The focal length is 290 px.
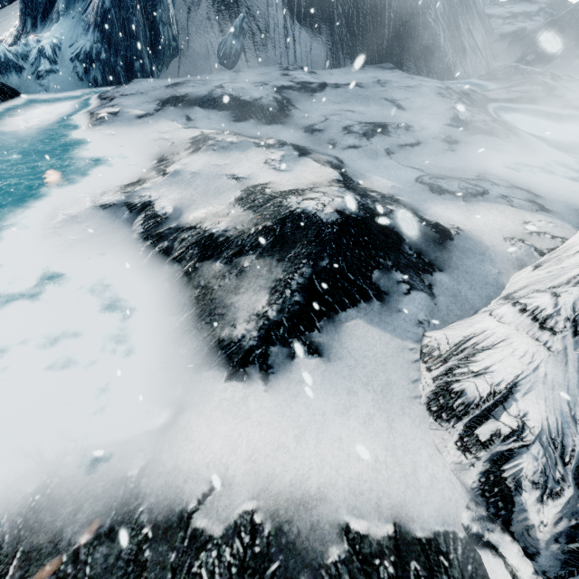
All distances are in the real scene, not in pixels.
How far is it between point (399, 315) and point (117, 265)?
14.9 feet

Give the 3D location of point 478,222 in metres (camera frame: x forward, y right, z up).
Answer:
(5.75, 3.75, 1.34)

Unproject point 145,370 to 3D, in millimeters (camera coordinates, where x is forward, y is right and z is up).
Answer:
(3602, -1795, -1007)

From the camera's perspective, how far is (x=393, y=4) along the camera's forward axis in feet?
51.9

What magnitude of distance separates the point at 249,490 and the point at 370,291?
2.75 metres

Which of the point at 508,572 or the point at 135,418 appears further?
the point at 135,418

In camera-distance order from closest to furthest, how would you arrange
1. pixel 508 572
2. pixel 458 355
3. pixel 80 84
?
pixel 508 572, pixel 458 355, pixel 80 84

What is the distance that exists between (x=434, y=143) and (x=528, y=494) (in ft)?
30.7

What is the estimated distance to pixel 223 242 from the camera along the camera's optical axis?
4695mm

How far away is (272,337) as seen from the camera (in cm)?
362

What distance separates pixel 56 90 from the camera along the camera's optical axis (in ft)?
38.8

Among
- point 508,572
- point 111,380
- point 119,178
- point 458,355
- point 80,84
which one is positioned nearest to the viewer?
point 508,572

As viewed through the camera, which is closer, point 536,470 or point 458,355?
point 536,470

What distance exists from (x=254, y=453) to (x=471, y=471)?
2033 millimetres

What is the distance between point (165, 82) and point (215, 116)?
5.52 m

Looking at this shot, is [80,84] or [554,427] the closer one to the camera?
[554,427]

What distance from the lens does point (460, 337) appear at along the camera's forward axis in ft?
10.9

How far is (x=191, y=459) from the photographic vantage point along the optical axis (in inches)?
111

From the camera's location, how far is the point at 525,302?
10.3 ft

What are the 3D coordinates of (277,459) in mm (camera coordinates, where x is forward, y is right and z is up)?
(2822, -119, -1654)

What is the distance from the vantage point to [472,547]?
94.3 inches

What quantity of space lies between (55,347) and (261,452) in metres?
3.13

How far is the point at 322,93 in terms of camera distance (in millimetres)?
12086
